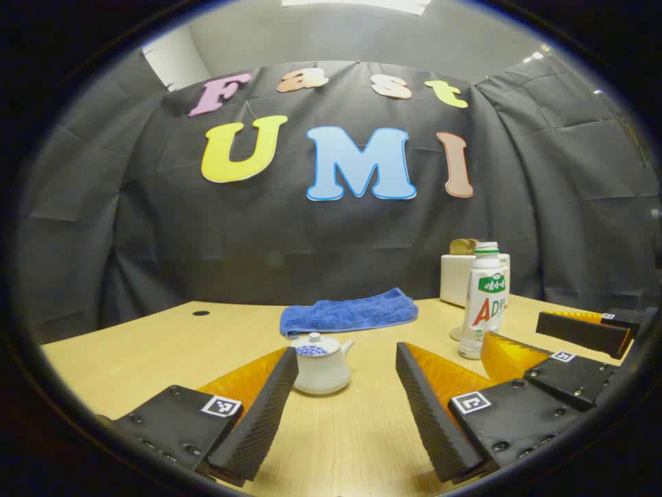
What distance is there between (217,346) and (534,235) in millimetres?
1095

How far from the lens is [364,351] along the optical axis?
36.0 centimetres

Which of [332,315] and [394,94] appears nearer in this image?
[332,315]

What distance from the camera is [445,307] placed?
0.574m

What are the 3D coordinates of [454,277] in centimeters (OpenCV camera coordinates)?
(36.1, 9.4, 57.6)

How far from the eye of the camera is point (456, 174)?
2.258ft

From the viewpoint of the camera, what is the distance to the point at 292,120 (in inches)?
27.11

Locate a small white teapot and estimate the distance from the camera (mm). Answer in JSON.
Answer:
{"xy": [322, 365], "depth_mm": 234}

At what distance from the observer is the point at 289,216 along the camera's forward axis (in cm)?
68.7

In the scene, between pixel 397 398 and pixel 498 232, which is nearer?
pixel 397 398

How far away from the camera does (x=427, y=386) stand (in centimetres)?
7.4

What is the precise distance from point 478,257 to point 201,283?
2.699ft

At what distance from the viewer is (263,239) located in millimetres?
692

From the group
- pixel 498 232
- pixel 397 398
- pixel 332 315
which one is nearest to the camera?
pixel 397 398

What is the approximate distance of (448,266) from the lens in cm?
60.8

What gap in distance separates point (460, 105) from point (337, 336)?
45.81 inches

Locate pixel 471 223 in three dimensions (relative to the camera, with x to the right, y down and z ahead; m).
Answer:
(0.505, -0.105, 0.687)

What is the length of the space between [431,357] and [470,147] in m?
0.948
